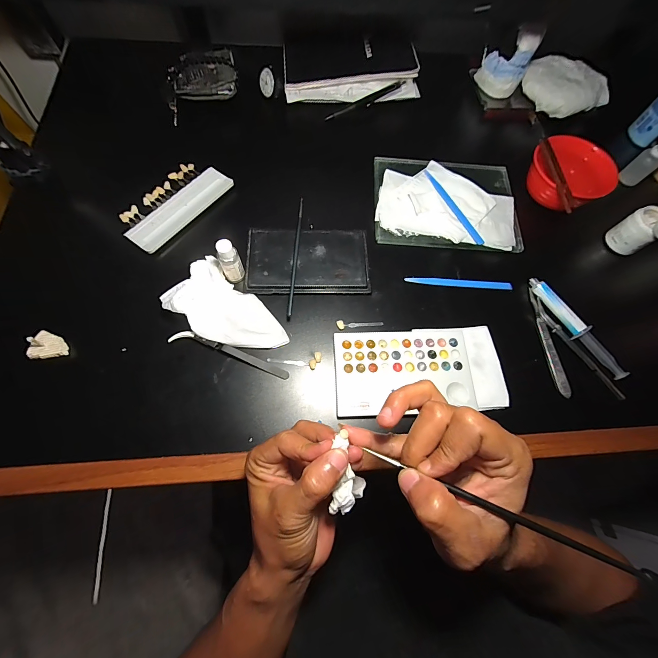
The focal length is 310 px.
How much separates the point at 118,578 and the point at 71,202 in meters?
1.09

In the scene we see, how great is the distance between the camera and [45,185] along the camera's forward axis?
413 mm

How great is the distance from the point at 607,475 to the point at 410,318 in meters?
1.05

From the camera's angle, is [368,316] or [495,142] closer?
[368,316]

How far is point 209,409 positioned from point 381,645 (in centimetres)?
24.6

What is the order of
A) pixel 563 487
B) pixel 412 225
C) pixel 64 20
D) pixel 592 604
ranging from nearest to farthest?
1. pixel 592 604
2. pixel 412 225
3. pixel 64 20
4. pixel 563 487

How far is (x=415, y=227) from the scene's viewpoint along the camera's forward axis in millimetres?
407

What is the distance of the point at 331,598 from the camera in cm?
29.6

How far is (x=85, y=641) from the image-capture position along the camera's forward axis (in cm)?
85.7

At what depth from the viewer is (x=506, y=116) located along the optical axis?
54.2 cm

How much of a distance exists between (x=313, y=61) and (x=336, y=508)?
615 millimetres

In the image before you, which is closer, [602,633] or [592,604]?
[602,633]

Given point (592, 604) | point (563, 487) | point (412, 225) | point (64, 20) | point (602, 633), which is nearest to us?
point (602, 633)

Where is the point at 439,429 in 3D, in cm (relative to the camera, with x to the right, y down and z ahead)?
(7.1, 6.4, 19.6)

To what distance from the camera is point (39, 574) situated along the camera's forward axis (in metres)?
0.90

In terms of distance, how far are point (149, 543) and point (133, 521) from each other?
8.9cm

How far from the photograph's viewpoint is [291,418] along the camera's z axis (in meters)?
0.32

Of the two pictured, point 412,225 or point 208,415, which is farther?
point 412,225

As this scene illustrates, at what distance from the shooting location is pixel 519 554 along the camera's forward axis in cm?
21.9

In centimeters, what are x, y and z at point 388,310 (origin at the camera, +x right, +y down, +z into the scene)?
(7.3, -2.3, 37.6)

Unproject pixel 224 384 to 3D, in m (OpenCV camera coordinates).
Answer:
(-0.114, 0.060, 0.333)

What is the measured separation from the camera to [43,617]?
2.843 feet

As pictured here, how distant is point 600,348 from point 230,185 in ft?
1.66
